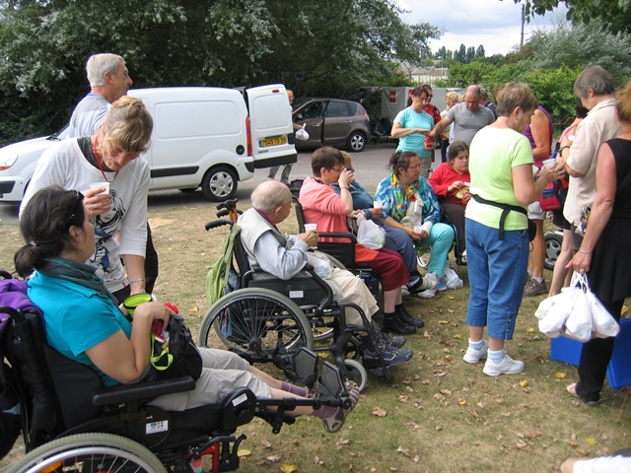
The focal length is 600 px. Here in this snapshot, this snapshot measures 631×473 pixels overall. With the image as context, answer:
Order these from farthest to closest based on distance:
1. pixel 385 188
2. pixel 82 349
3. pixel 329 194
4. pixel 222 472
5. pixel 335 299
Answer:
pixel 385 188, pixel 329 194, pixel 335 299, pixel 222 472, pixel 82 349

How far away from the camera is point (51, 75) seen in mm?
15242

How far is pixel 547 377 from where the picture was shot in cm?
396

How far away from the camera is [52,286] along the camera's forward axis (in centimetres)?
223

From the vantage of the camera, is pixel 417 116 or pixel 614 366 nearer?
pixel 614 366

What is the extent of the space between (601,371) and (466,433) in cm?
92

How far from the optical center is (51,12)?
1533 cm

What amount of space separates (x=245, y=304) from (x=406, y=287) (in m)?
2.15

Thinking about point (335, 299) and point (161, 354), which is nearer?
point (161, 354)

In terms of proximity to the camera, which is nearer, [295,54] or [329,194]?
[329,194]

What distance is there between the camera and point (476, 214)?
3.82 meters

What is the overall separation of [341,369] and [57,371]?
1.63 meters

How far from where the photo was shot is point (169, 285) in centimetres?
573

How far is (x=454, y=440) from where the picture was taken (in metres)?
3.27

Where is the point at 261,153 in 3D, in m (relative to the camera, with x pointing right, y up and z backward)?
(-0.93, 1.45, -10.35)

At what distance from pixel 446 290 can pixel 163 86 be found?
44.4ft

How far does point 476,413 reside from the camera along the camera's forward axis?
3.55 meters

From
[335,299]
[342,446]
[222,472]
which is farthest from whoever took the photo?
[335,299]

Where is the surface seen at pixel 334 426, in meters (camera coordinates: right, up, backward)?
(0.09, -0.93, -2.93)

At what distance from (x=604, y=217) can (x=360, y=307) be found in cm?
154

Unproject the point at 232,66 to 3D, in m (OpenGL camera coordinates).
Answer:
(-2.47, 5.04, -17.69)

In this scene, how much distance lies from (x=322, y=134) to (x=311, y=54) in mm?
4155

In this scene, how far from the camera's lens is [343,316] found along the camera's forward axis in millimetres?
3818
